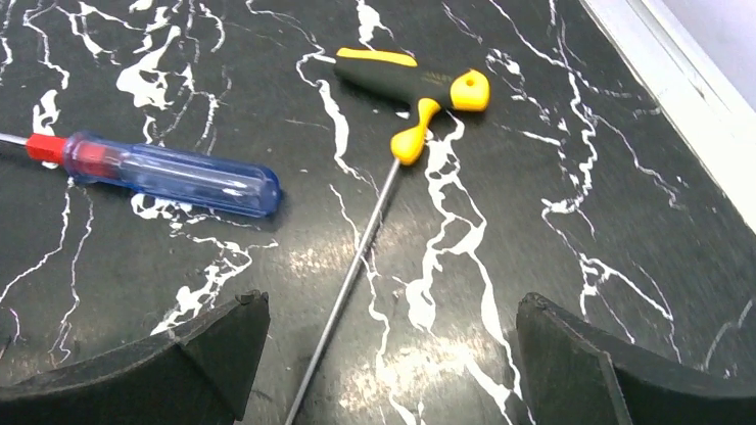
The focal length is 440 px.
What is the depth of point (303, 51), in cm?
23.8
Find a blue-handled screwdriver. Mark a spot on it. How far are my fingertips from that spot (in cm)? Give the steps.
Where the fingertips would meet: pixel (389, 302), depth ≈ 14.9 cm
Blue-handled screwdriver: pixel (190, 178), depth ≈ 19.0 cm
Forward = object depth - fingertip depth = 19.0 - 14.9 = 4.1 cm
Right of the fingertips ≈ -8.8 cm
Down from the fingertips ≈ -4.8 cm
Straight-line distance = √(forward² + right² + down²) = √(4.1² + (-8.8)² + (-4.8)²) = 10.8 cm
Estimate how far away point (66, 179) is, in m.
0.215
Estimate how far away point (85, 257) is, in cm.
19.8
